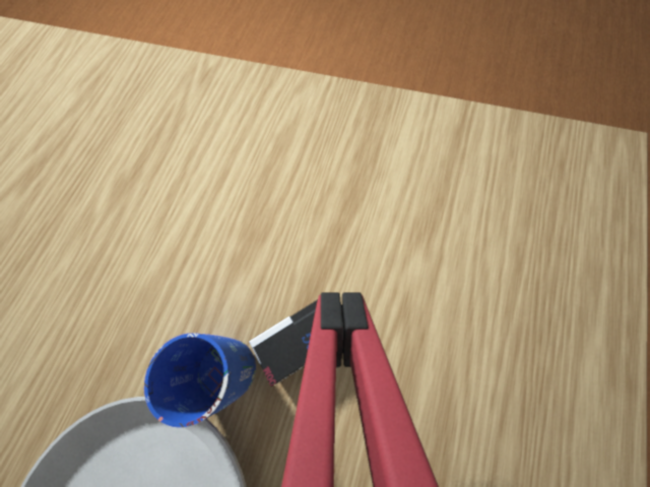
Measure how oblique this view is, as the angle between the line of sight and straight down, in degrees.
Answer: around 19°
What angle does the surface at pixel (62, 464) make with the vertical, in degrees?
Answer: around 62°
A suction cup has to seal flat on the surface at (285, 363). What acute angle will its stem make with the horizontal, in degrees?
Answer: around 90°
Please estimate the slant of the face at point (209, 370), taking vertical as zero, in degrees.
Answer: around 90°
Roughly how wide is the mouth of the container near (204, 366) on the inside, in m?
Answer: around 0.04 m
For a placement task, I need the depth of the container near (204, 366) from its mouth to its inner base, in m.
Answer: around 0.06 m
